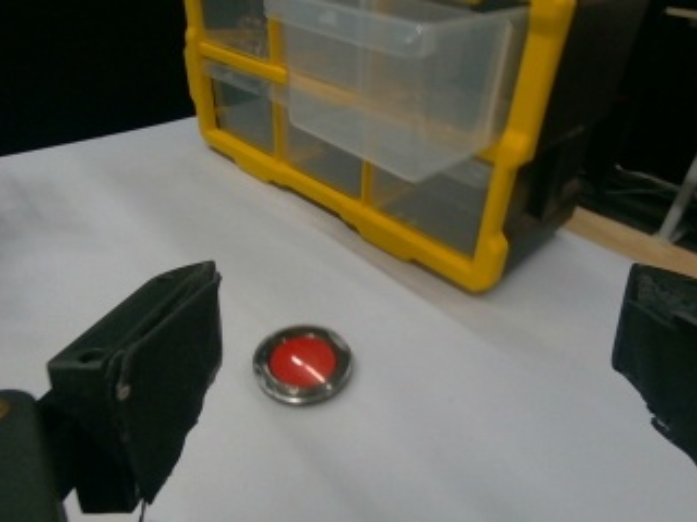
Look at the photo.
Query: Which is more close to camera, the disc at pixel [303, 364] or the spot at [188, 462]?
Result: the spot at [188, 462]
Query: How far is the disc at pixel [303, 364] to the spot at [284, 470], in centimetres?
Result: 6.6 centimetres
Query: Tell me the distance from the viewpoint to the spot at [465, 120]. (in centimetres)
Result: 26.0 centimetres
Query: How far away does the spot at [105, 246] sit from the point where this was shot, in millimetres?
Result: 400 millimetres
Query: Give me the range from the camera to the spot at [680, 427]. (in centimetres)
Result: 7.0 centimetres
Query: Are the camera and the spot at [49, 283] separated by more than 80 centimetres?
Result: no
